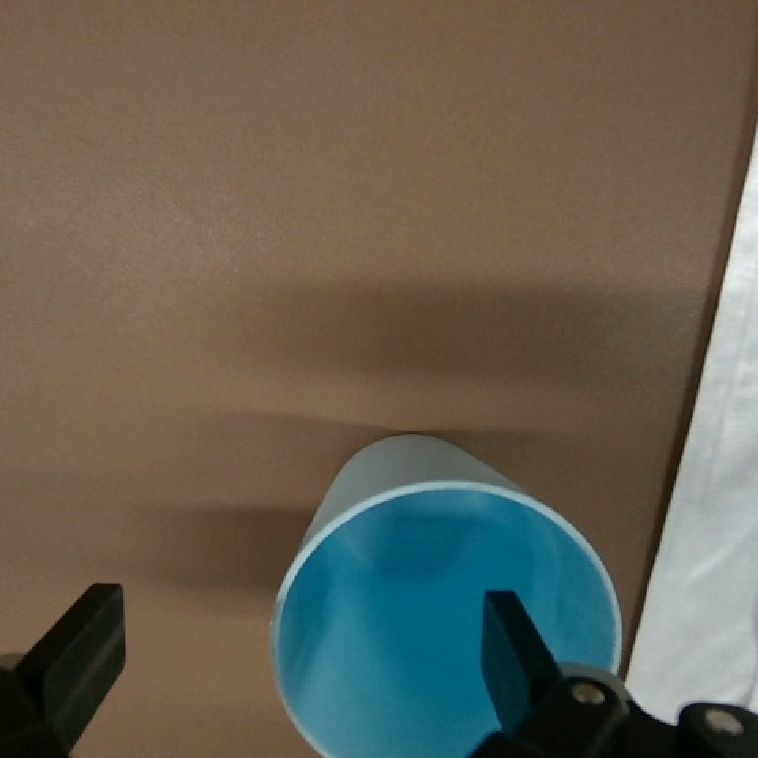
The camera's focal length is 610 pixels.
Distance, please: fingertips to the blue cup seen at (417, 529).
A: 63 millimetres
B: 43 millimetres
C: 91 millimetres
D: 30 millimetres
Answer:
A: 63 millimetres
